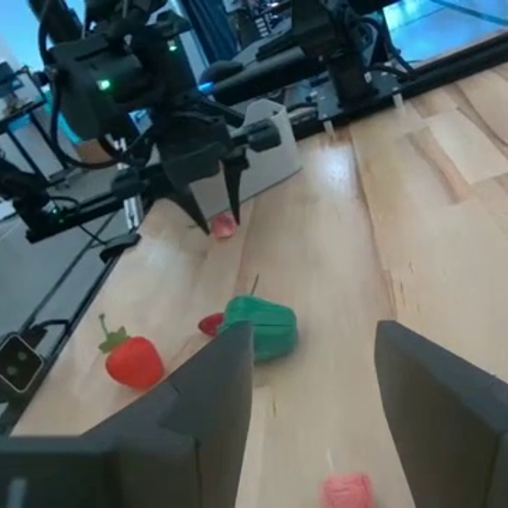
gripper tip distance to the red fruit at (134, 367): 28.0 cm
